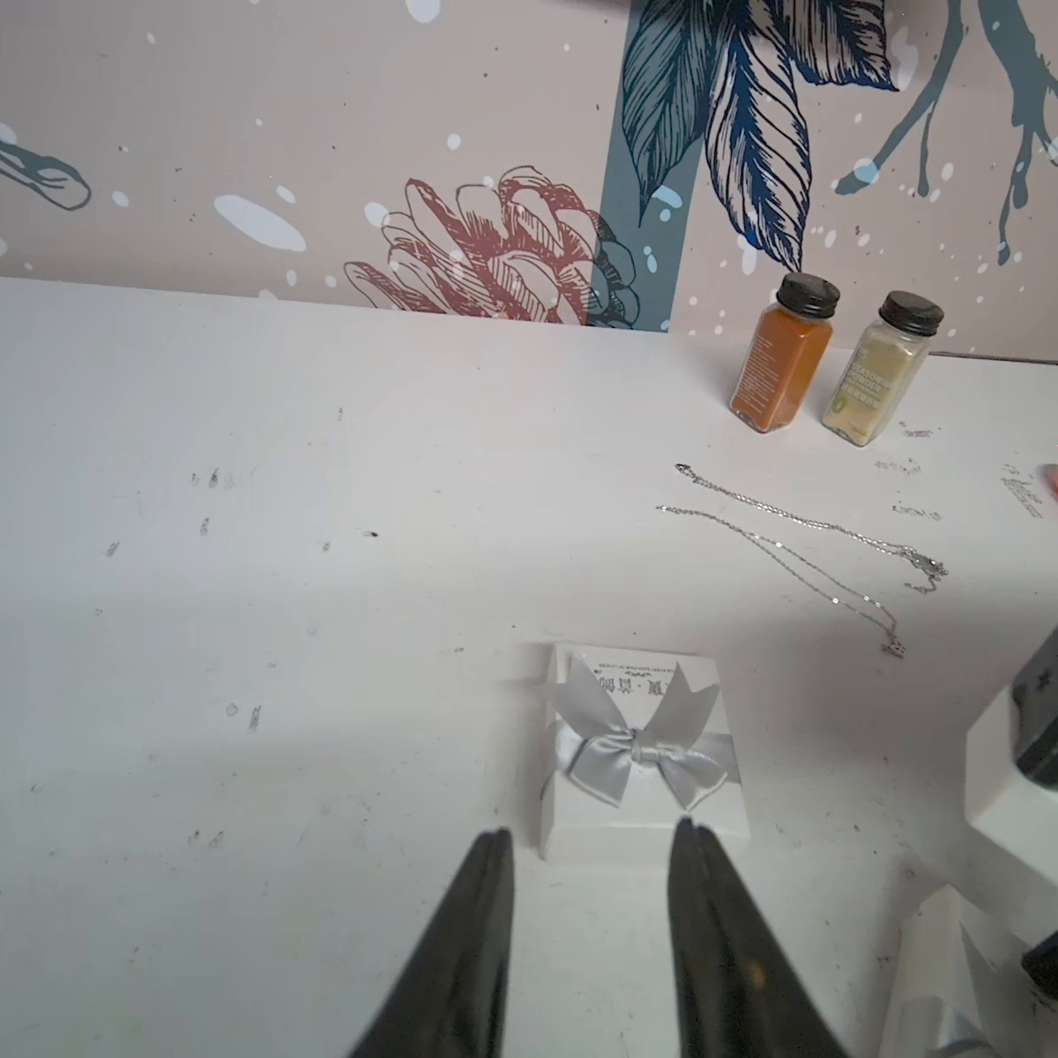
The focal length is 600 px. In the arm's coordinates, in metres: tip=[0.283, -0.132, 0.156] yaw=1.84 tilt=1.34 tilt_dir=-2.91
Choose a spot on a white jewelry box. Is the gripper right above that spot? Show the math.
White jewelry box: at (591, 831)
Spot straight below the gripper: (503, 1056)
Offset right in the picture: about 0.022 m
Offset up in the picture: about 0.052 m
Picture right, in the arm's axes = (cos(yaw), sin(yaw)) = (cos(1.84), sin(1.84)) = (-0.266, 0.964)
Picture up, in the arm's axes = (-sin(yaw), cos(yaw)) = (-0.964, -0.266)
Move = offset right * picture right + offset up * picture up = 0.022 * (-0.266, 0.964) + 0.052 * (-0.964, -0.266) = (-0.056, 0.007) m
Goal = tip + move = (0.283, -0.132) + (-0.056, 0.007) = (0.227, -0.125) m
Length of the move = sqrt((-0.056)^2 + 0.007^2) = 0.056 m
Lined up (within 0.02 m)? 0.056 >= 0.02, so no
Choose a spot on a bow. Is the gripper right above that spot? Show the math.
Bow: at (674, 747)
Spot straight below the gripper: (503, 1056)
Offset right in the picture: about 0.051 m
Offset up in the picture: about 0.078 m
Picture right, in the arm's axes = (cos(yaw), sin(yaw)) = (cos(1.84), sin(1.84)) = (-0.266, 0.964)
Picture up, in the arm's axes = (-sin(yaw), cos(yaw)) = (-0.964, -0.266)
Move = offset right * picture right + offset up * picture up = 0.051 * (-0.266, 0.964) + 0.078 * (-0.964, -0.266) = (-0.089, 0.028) m
Goal = tip + move = (0.283, -0.132) + (-0.089, 0.028) = (0.194, -0.104) m
Length of the move = sqrt((-0.089)^2 + 0.028^2) = 0.093 m
Lined up (within 0.02 m)? 0.093 >= 0.02, so no
